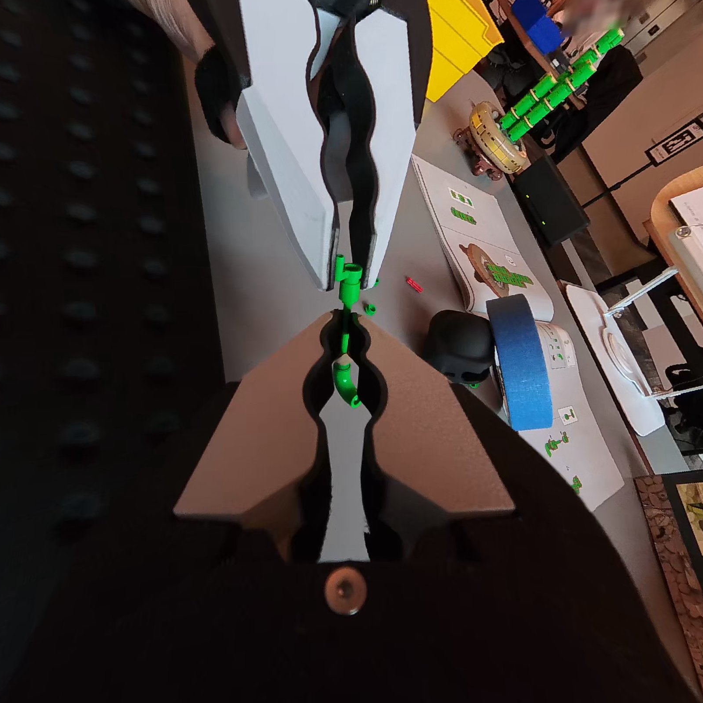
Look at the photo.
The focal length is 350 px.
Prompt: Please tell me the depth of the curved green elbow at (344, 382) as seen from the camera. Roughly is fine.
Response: 140 mm

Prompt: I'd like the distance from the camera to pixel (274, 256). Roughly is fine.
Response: 211 mm

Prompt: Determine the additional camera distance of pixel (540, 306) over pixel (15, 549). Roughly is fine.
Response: 311 mm

